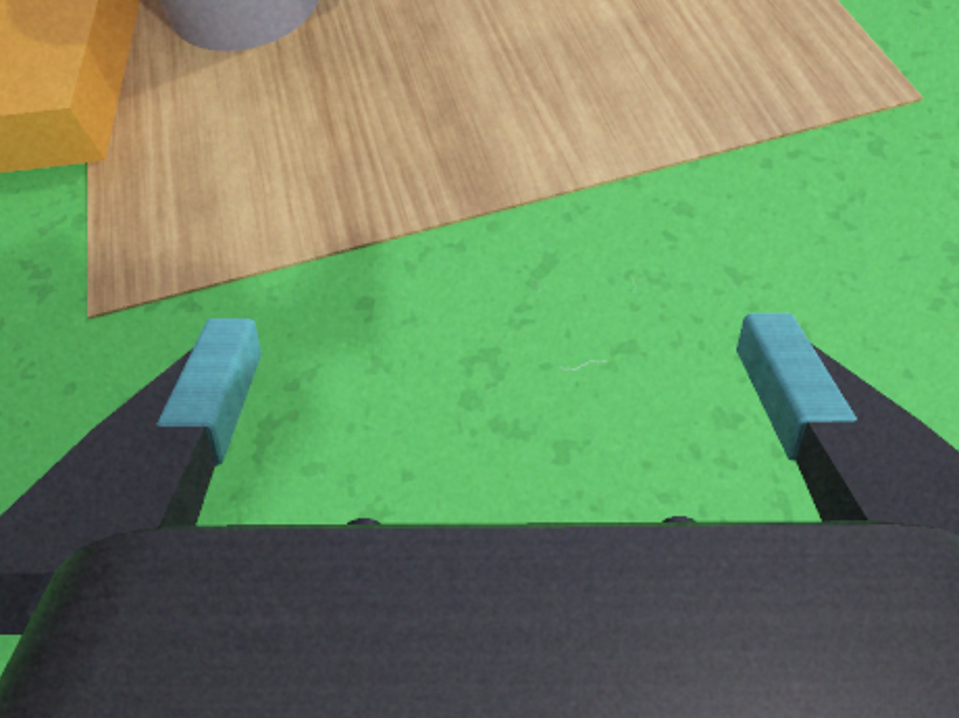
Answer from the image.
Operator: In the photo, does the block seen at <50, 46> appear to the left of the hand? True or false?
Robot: true
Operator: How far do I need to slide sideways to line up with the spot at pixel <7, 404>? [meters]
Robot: 0.17 m to the left
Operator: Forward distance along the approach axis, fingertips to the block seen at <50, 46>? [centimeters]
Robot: 22 cm
